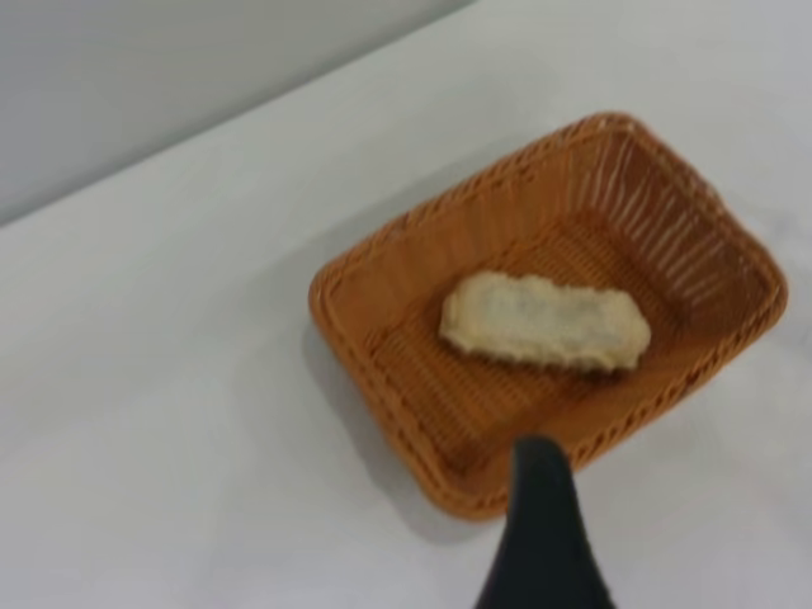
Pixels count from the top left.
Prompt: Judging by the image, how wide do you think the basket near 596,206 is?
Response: 20.8 cm

